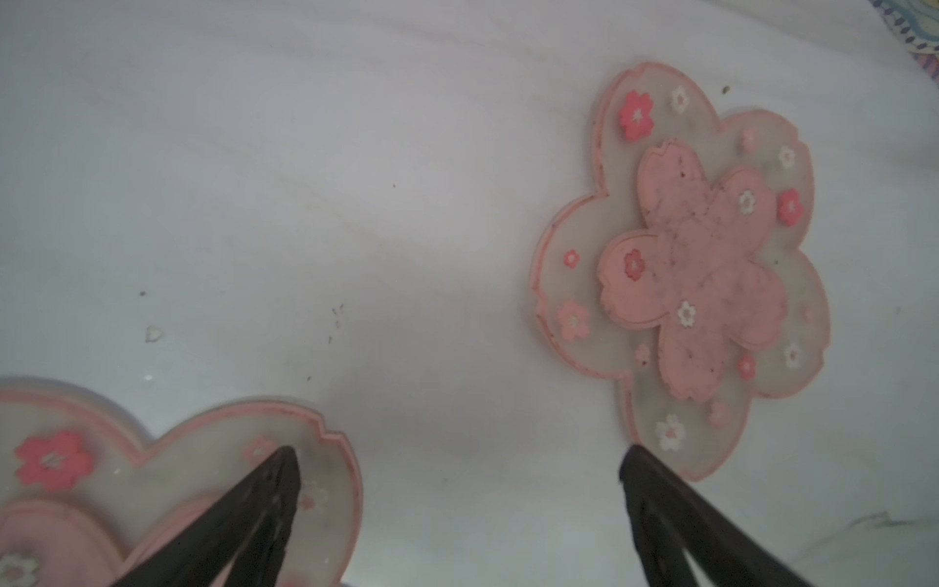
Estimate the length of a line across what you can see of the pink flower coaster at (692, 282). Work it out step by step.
Real size ~ 14.5 cm
Edges: (627, 427), (764, 111)
Apparent size = sqrt((764 - 627)**2 + (427 - 111)**2) = 344 px
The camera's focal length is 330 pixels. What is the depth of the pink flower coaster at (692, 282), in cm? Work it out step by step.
Distance from the camera = focal length * real size / apparent size = 330 * 14.5 / 344 = 13.9 cm
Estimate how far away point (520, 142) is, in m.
0.118
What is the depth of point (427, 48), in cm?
11.1
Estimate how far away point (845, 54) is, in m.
0.165
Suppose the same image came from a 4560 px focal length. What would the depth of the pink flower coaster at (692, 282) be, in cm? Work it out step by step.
Distance from the camera = focal length * real size / apparent size = 4560 * 14.5 / 344 = 192.2 cm
